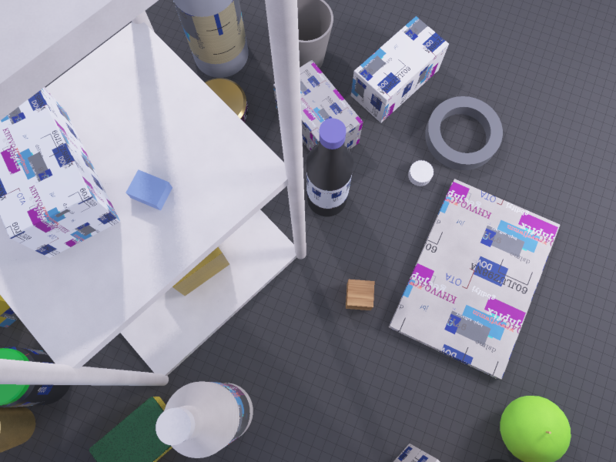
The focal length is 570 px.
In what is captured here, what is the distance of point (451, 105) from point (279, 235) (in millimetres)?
329

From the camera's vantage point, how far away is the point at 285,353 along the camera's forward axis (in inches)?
31.25

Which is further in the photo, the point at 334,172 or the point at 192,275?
the point at 192,275

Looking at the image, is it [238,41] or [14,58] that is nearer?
[14,58]

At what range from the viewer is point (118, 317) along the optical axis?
484 millimetres

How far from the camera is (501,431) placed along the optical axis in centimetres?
73.0

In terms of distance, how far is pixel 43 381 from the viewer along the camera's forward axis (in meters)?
0.42

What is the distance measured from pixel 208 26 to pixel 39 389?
0.52 meters

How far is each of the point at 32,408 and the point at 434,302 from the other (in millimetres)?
570

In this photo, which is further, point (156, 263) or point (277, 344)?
point (277, 344)

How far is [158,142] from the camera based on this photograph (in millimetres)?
527

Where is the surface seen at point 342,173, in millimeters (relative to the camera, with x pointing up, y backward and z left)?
(71, -702, -42)

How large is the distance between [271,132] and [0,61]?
69.2cm

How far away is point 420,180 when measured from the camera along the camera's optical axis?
84.2 cm

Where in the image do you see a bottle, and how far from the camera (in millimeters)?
[205, 418], 544 millimeters

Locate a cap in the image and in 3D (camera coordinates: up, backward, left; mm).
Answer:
(420,173), at (85, -845, -167)

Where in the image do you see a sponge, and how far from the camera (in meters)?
[134, 436], 0.729 meters

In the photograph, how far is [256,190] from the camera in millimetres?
514

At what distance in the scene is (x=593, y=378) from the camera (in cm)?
78.2

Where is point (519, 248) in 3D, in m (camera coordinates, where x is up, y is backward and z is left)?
(-0.025, -0.815, -0.302)
